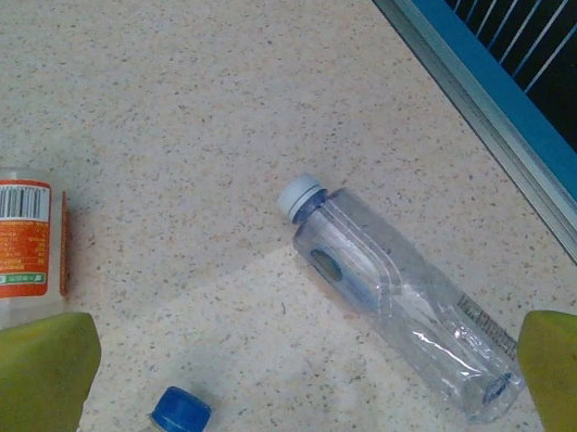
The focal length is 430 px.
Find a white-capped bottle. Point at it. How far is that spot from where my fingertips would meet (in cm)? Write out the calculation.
Where the fingertips would meet: at (306, 333), depth ≈ 9.3 cm
White-capped bottle: at (397, 291), depth ≈ 24.9 cm
Ahead = object depth − fingertip depth = 24.9 − 9.3 = 15.6 cm
Right of the fingertips ≈ 5.5 cm
Down from the fingertips ≈ 3.3 cm
Straight-line distance = √(ahead² + right² + down²) = √(15.6² + 5.5² + 3.3²) = 16.9 cm
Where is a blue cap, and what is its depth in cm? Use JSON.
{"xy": [180, 411], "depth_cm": 23.0}
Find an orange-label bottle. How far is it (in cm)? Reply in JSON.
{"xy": [11, 249], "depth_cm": 25.8}
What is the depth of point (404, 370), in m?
0.276
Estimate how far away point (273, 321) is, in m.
0.291
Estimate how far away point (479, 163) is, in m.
0.339
